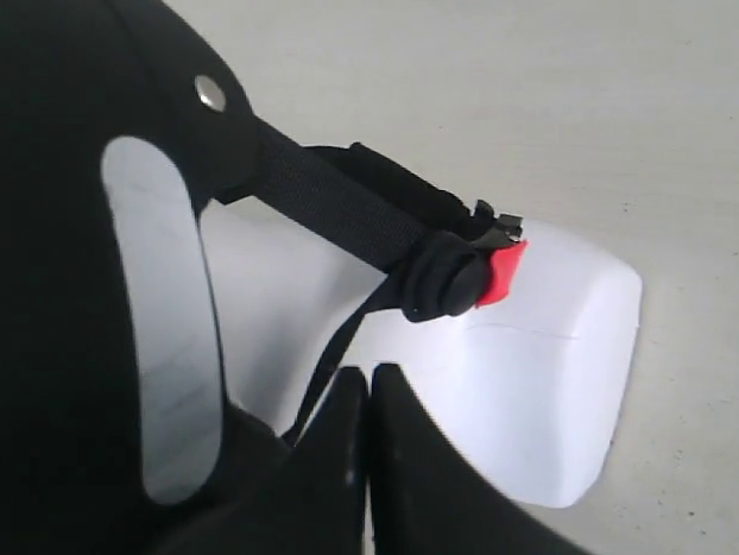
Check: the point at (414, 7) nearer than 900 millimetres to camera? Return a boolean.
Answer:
true
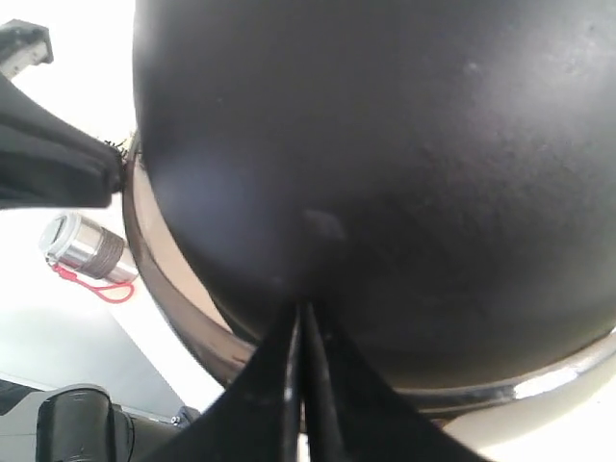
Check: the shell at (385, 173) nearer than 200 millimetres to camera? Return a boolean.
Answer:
true
